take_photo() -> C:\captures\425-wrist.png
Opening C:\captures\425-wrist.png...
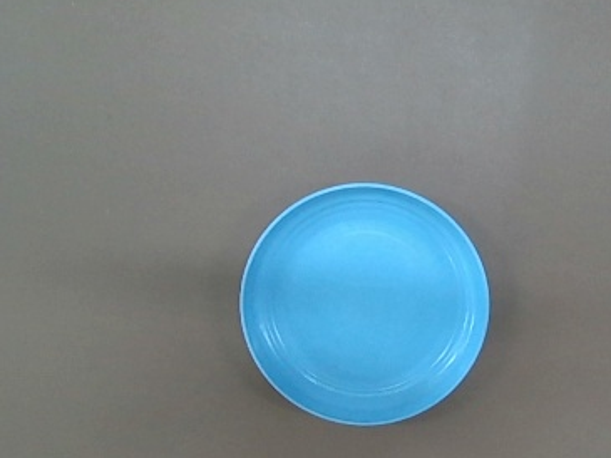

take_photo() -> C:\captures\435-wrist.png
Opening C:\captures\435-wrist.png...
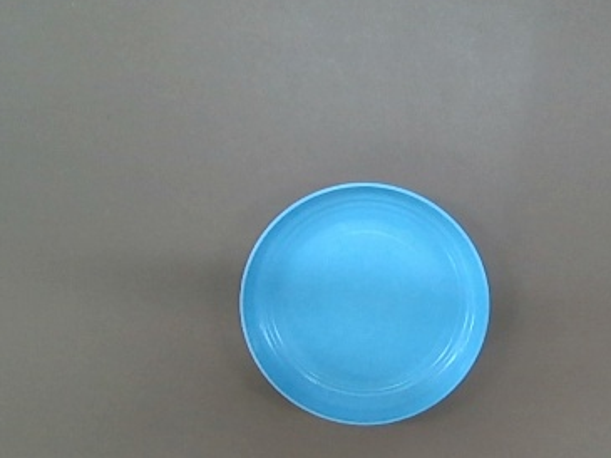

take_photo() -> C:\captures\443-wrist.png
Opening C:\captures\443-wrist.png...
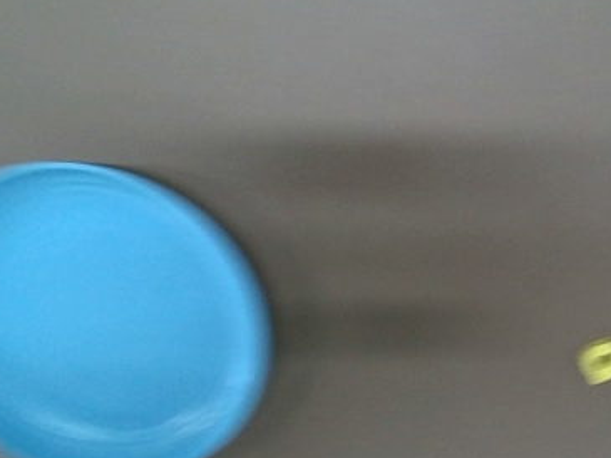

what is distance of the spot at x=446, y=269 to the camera 37.5 cm
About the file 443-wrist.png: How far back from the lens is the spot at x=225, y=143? 36.8 cm
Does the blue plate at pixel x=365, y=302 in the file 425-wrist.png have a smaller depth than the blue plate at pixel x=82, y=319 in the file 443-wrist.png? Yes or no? no
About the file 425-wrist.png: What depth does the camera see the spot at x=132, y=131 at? 53.7 cm
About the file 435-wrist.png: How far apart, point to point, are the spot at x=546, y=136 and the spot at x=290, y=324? 25.6 cm
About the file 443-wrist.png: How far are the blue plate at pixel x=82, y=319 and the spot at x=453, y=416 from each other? 23.3 cm
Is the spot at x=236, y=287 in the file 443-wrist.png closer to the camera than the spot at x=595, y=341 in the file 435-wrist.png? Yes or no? yes
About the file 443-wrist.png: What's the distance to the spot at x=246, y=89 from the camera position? 36.1 cm
